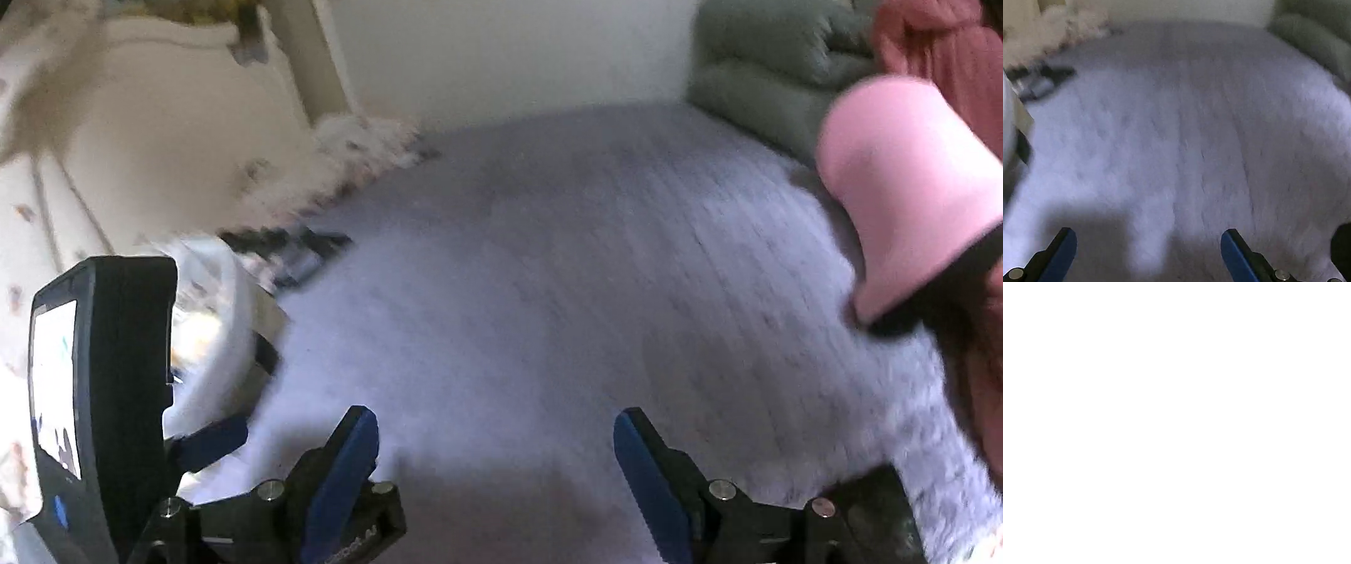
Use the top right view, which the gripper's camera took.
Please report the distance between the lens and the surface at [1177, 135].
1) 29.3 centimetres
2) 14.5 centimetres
1) 29.3 centimetres
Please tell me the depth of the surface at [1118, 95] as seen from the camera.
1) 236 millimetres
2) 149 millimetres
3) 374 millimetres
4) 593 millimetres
3) 374 millimetres
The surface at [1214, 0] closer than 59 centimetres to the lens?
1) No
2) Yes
1) No
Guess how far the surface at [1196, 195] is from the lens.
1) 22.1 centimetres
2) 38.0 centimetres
1) 22.1 centimetres
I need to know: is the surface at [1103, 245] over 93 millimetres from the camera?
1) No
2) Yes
2) Yes
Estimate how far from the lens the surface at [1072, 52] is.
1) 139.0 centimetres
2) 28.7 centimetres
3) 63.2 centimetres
3) 63.2 centimetres
